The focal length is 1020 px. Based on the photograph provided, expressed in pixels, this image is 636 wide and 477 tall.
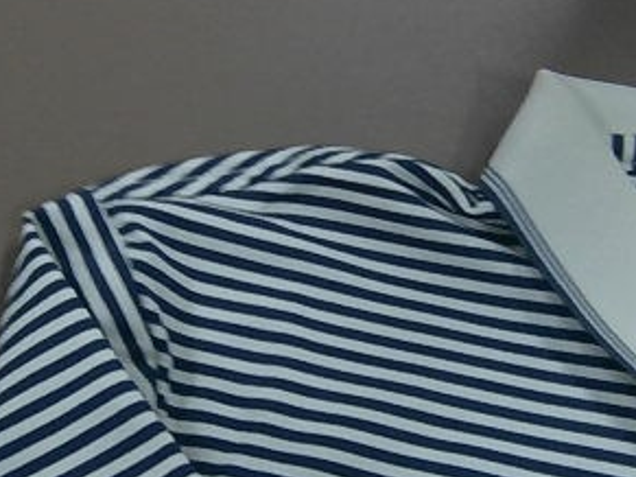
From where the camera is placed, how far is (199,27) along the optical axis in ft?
0.991

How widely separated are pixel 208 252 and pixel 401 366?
0.058 metres

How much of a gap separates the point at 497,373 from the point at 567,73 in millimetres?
105

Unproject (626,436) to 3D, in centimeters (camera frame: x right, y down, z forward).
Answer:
(7.9, 5.1, 26.4)

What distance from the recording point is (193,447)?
0.792 ft

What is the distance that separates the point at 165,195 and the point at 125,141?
22 mm

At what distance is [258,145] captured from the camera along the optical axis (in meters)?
0.287

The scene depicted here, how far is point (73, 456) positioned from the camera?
230mm

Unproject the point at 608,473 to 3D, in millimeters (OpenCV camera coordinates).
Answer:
(73, 59, 259)

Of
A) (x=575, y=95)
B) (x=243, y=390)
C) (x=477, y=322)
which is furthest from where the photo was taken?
(x=575, y=95)

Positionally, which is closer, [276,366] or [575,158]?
[276,366]

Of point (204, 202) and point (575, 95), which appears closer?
point (204, 202)

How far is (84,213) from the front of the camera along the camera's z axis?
261 mm

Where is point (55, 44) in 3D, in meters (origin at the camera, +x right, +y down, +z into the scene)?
(-0.075, -0.056, 0.290)

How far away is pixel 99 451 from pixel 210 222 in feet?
0.228

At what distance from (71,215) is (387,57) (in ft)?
0.359

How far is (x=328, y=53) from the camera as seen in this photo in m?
0.307

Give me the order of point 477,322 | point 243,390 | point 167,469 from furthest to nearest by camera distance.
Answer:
point 477,322, point 243,390, point 167,469

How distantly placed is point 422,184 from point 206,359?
80 millimetres

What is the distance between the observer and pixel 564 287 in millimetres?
277

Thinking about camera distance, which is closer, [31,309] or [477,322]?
[31,309]

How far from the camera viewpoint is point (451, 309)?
0.891 ft

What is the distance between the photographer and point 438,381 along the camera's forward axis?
10.29 inches
